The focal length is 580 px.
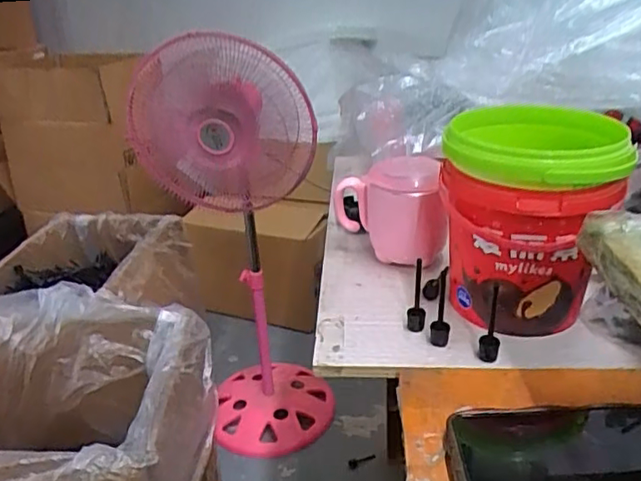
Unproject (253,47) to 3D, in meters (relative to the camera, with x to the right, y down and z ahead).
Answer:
(-0.113, -0.324, 0.979)

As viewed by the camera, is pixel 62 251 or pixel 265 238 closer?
pixel 62 251

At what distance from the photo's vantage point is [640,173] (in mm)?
474

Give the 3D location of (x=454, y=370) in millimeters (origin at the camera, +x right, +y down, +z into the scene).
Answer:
(99, 96, 428)

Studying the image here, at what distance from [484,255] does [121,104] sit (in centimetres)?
138.0

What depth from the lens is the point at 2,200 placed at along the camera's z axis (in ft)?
7.37

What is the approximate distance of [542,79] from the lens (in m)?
0.55

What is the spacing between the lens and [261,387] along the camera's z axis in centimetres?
143.3

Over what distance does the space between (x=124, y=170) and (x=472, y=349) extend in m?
1.45

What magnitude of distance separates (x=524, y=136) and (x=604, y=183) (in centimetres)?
11.3

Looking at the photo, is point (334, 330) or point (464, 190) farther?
point (334, 330)

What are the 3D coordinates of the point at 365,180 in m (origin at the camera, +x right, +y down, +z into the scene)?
(0.042, -0.056, 0.549)

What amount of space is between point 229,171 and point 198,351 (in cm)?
33.6

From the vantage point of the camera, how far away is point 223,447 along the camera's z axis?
4.321 ft

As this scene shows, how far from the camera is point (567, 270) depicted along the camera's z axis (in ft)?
1.41

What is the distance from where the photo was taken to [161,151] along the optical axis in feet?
3.85

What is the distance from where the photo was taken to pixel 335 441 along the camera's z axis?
130.0 centimetres

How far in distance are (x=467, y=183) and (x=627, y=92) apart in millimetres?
218

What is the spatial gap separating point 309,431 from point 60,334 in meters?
0.62

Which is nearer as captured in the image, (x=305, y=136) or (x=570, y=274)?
(x=570, y=274)

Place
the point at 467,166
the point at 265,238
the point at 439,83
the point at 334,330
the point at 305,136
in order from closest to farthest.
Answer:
1. the point at 467,166
2. the point at 334,330
3. the point at 439,83
4. the point at 305,136
5. the point at 265,238

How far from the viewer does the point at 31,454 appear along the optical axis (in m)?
0.70

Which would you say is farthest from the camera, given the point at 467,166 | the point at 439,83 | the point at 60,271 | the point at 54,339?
the point at 60,271
